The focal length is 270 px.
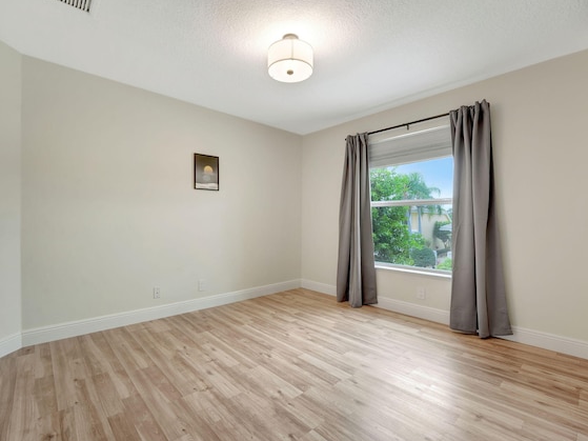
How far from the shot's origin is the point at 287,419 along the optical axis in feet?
5.01

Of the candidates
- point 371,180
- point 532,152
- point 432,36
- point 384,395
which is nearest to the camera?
point 384,395

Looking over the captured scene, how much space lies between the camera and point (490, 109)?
2723mm

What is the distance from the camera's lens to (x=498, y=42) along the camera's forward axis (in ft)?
7.22

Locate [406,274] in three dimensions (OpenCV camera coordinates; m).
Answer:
(1.34, 0.64, 3.31)

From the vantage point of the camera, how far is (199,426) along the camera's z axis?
1458 mm

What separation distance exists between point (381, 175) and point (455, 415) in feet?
8.90

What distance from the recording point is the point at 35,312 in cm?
233

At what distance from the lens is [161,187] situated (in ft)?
10.0

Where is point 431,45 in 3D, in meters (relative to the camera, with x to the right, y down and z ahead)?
(1.10, -1.40, 2.23)

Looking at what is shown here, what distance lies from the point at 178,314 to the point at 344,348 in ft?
6.43

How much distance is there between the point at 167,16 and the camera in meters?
1.88

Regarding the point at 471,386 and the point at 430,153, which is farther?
the point at 430,153

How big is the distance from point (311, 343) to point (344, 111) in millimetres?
2807

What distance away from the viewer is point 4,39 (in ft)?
6.93

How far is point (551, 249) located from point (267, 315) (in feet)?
9.13

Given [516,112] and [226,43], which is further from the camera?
[516,112]

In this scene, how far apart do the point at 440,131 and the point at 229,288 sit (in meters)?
3.21

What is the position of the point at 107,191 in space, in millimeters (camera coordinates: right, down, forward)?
(-1886, -297, 2707)

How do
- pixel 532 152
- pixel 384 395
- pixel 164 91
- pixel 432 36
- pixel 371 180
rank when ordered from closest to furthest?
1. pixel 384 395
2. pixel 432 36
3. pixel 532 152
4. pixel 164 91
5. pixel 371 180

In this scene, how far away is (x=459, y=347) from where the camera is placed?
8.02ft

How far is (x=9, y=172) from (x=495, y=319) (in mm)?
4455

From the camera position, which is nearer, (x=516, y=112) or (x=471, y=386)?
(x=471, y=386)
